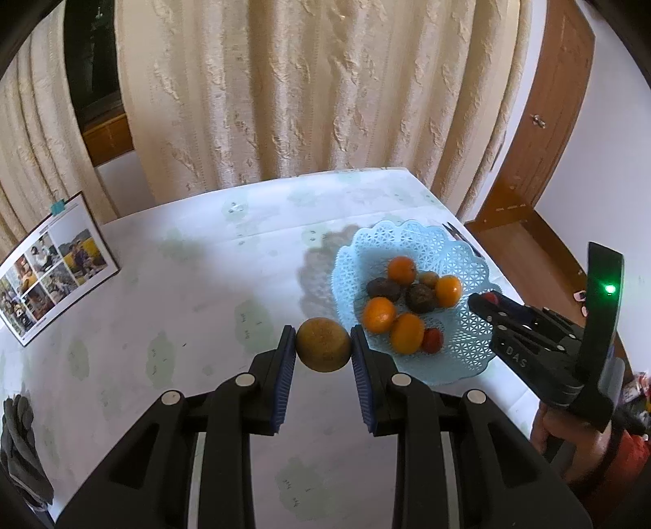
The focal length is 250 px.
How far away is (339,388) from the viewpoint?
233mm

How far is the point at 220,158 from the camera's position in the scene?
0.49 metres

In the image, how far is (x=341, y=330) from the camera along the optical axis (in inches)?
4.57

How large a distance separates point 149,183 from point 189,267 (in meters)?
0.33

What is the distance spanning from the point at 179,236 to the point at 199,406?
1.142 ft

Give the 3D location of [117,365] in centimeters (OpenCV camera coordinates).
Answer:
(-25.3, 11.9, 21.2)

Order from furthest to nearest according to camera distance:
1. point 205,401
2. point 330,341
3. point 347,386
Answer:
point 347,386 → point 330,341 → point 205,401

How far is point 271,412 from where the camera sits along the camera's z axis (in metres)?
0.07

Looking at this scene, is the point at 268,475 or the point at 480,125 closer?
the point at 268,475

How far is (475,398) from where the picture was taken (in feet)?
0.20

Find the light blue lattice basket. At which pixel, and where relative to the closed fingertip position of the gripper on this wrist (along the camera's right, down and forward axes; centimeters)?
[411,240], offset (12.0, -7.3, 19.3)

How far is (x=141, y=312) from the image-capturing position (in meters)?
0.26

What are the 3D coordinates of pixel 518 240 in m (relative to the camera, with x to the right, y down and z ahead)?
(1.605, -0.232, 1.596)

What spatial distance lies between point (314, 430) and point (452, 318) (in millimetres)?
211

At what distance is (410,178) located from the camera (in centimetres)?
49.2

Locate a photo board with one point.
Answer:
(49, 265)

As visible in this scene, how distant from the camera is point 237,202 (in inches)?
15.45

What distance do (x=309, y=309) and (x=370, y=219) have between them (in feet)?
0.62

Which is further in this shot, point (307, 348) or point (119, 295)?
point (119, 295)

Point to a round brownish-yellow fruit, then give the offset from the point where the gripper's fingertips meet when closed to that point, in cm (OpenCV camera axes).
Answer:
(323, 344), offset (0.0, 0.0, -2.0)
